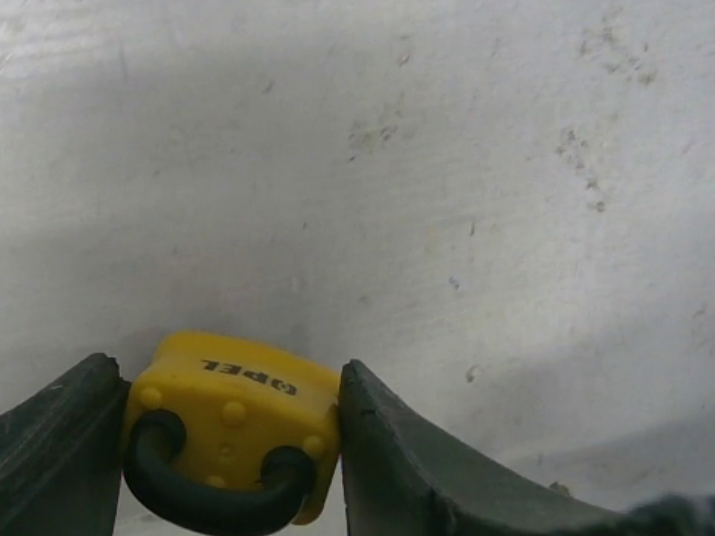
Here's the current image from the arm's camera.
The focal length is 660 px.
the point at (580, 471) or the yellow padlock located at (231, 421) in front	yellow padlock located at (231, 421)
the point at (553, 306) distance from lens (cm)	21.5
the point at (71, 200) distance from viewpoint (cm)	14.9
distance the yellow padlock located at (231, 421) to the point at (476, 49) (cm)	11.9
